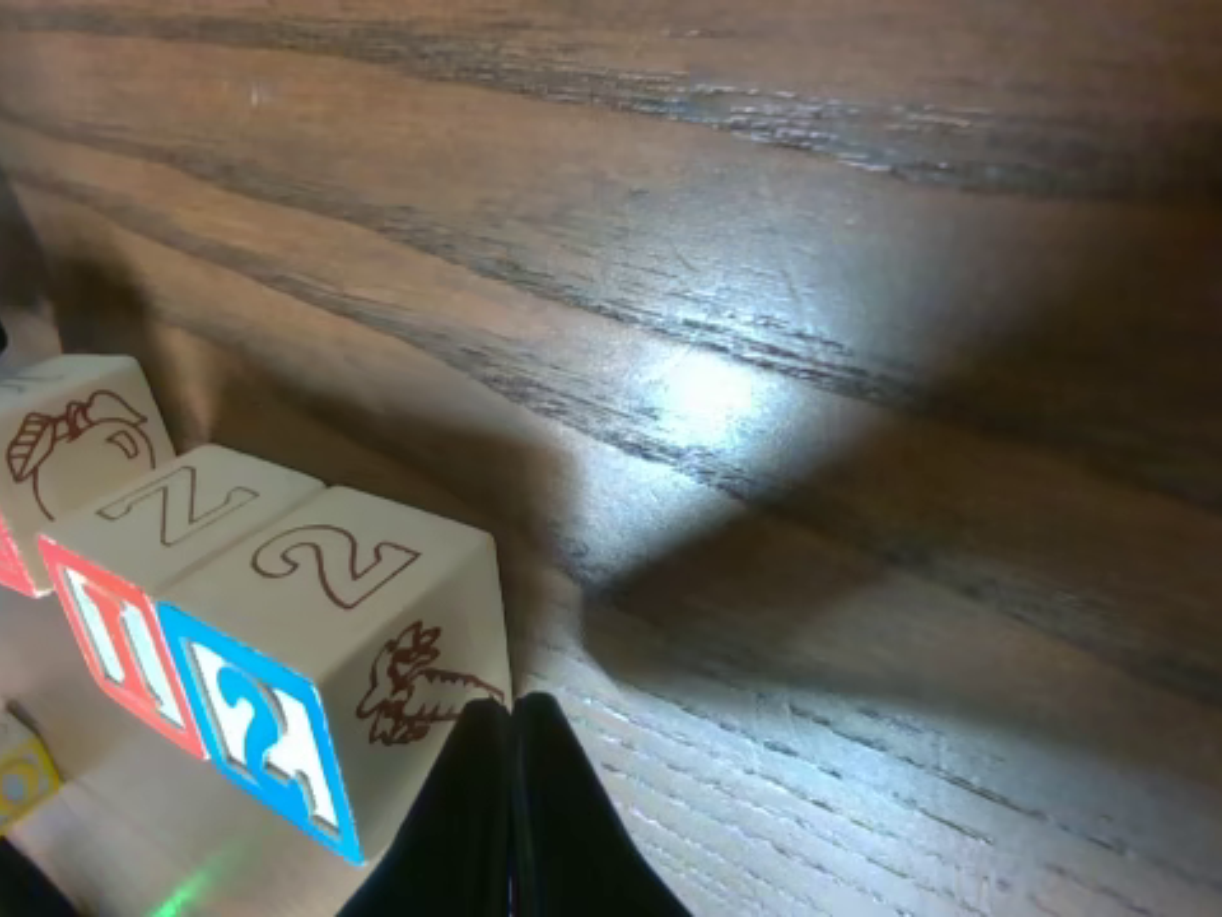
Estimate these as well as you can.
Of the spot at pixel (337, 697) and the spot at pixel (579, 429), the spot at pixel (337, 697) is higher.
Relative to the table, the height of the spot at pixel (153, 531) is 2 cm.
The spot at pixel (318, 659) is 3 cm above the table.
